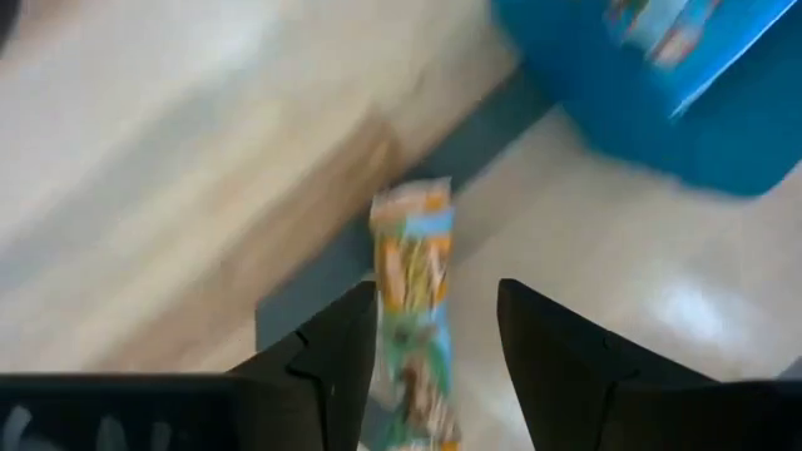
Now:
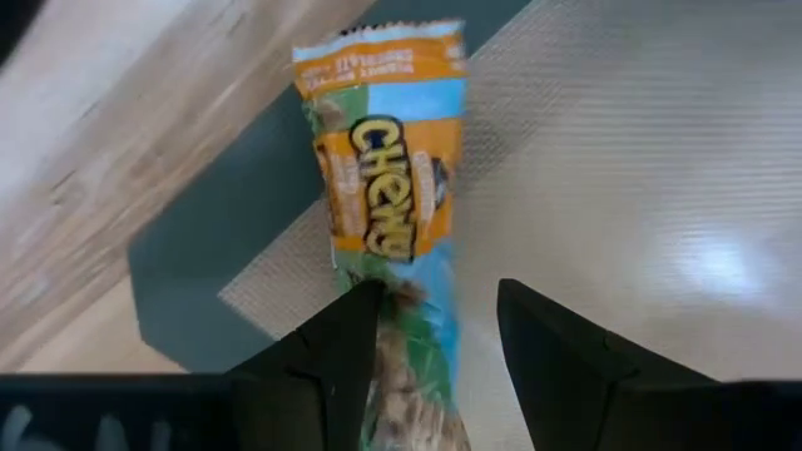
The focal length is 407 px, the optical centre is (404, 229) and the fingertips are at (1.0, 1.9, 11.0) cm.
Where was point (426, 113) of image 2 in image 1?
[434, 230]
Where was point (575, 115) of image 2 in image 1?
[517, 220]
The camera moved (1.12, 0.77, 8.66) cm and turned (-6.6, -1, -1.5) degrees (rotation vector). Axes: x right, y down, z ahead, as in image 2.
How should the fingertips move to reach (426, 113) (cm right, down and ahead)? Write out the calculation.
Same point in image 1: (434, 230)
Lens distortion: small
Without the rotation = (434, 230) rotated by (6.6, 1, 1.5) degrees = (442, 184)
Parallax in y = 184 - 113 = 71 px
Pixels from centre = 184 - 229 = -45 px
Depth = (focal length × move down - pixels from centre × move ahead) / parallax = (407 × 0.77 - (-45) × 8.66) / 71 = (313.39 - (-389.7)) / 71 = 703.09 / 71 = 9.9 cm
Right of the camera = (x - centre x) × depth / focal length = (426 - 404) × 9.9 / 407 = 0.5 cm
Down from the camera = (y - centre y) × depth / focal length = (113 - 229) × 9.9 / 407 = -2.8 cm
Offset = (right, down, depth) - fingertips = (0.5, -2.8, 9.9) - (1.0, 1.9, 11.0) = (-0.5, -4.7, -1.1) cm
Would the fingertips close on that exact spot? no
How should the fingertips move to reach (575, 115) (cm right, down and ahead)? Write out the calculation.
Same point in image 1: (517, 220)
Lens distortion: small
Without the rotation = (517, 220) rotated by (6.6, 1, 1.5) degrees = (527, 176)
Parallax in y = 176 - 115 = 61 px
Pixels from centre = 176 - 229 = -53 px
Depth = (focal length × move down - pixels from centre × move ahead) / parallax = (407 × 0.77 - (-53) × 8.66) / 61 = (313.39 - (-458.98)) / 61 = 772.37 / 61 = 12.7 cm
Right of the camera = (x - centre x) × depth / focal length = (575 - 404) × 12.7 / 407 = 5.3 cm
Down from the camera = (y - centre y) × depth / focal length = (115 - 229) × 12.7 / 407 = -3.6 cm
Offset = (right, down, depth) - fingertips = (5.3, -3.6, 12.7) - (1.0, 1.9, 11.0) = (4.3, -5.5, 1.7) cm
Would the fingertips close on that exact spot? no
